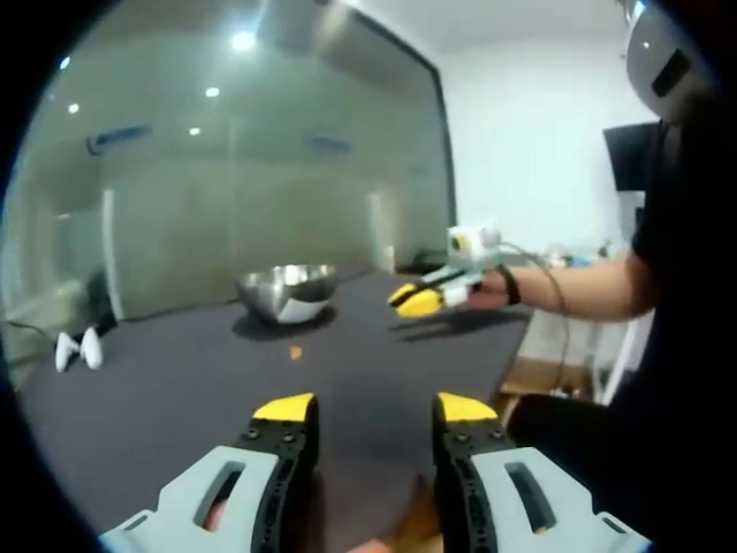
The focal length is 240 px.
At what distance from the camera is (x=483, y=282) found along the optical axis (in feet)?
1.133

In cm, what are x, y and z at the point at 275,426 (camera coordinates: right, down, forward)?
(-3.9, 5.7, 7.7)

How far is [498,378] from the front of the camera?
23.3 cm

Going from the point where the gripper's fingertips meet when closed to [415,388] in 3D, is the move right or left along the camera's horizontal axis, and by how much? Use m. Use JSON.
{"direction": "right", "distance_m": 0.044}

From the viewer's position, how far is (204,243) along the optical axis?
1.977 ft

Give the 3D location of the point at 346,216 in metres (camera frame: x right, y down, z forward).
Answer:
(-0.122, -0.269, 0.993)

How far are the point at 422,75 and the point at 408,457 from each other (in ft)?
6.573

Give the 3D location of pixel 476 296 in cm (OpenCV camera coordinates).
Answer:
(16.2, 2.6, 36.9)

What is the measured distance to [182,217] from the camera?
1.747ft

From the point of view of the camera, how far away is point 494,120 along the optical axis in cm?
126.3

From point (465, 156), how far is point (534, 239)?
74.6 cm

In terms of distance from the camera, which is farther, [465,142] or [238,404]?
[465,142]

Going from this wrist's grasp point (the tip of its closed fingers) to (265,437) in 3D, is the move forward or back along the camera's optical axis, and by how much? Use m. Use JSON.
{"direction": "back", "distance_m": 0.055}

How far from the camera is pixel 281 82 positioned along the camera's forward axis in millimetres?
667

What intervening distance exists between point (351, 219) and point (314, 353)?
782mm

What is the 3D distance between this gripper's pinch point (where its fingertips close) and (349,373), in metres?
0.157

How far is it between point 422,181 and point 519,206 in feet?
2.177

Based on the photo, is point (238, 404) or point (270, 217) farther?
point (270, 217)

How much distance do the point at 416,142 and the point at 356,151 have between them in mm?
508

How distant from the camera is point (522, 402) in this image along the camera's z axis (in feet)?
1.202

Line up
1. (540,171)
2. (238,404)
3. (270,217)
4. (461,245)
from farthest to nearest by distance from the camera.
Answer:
(540,171), (270,217), (461,245), (238,404)

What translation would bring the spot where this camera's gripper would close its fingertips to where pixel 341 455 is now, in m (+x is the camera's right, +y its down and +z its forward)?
(-0.023, 0.081, 0.024)

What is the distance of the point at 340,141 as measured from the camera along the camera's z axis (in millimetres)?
915

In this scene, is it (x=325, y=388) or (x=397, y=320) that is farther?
(x=397, y=320)

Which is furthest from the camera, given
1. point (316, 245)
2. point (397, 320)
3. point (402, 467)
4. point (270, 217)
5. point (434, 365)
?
point (316, 245)

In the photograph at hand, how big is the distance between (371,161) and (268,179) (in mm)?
516

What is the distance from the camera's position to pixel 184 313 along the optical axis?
1.618 ft
